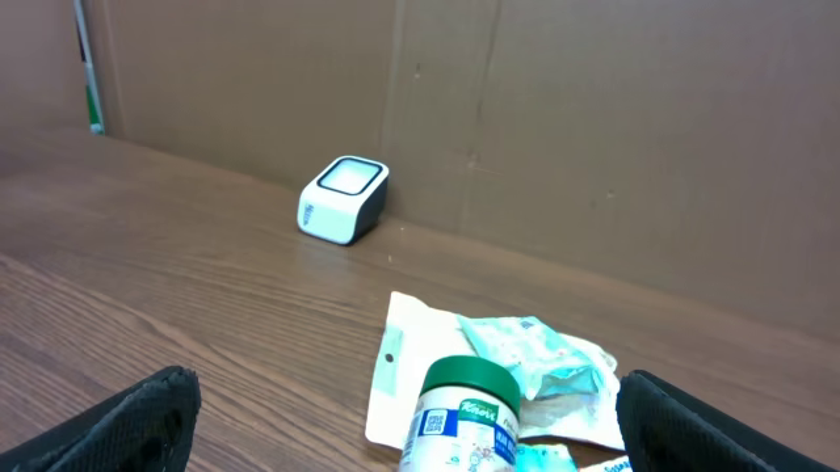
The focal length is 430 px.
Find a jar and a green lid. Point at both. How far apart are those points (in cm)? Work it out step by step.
Jar: pixel (465, 424), depth ≈ 23.8 cm
Green lid: pixel (460, 371), depth ≈ 26.7 cm
Difference across the image ≈ 2.0 cm
Depth difference = 26.7 - 23.8 = 2.9 cm
Straight-line distance = √(difference across the image² + depth difference²) = √(2.0² + 2.9²) = 3.5 cm
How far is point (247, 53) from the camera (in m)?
0.710
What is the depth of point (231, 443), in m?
0.286
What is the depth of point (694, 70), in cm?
47.3
